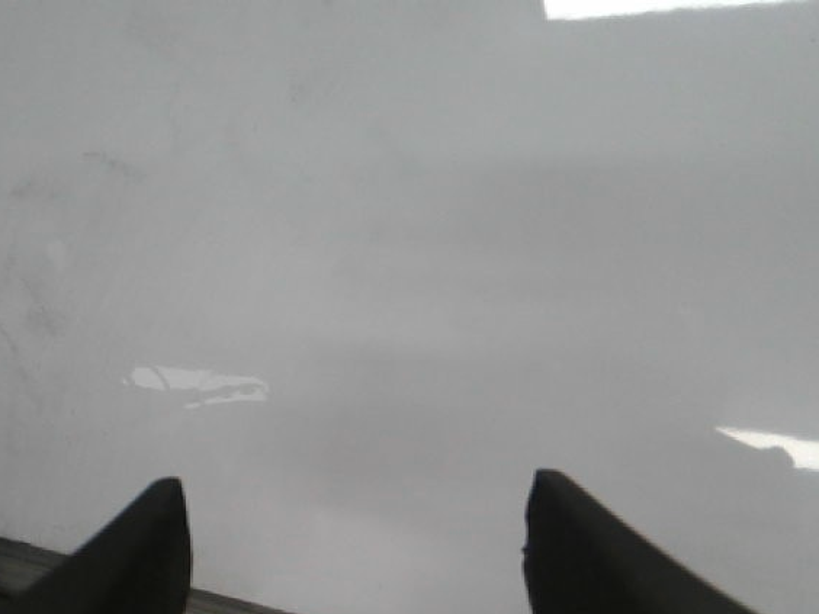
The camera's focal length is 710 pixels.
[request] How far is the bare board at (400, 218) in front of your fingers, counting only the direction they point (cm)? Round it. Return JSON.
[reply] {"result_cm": 13}
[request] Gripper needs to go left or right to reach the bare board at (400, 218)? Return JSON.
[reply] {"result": "right"}
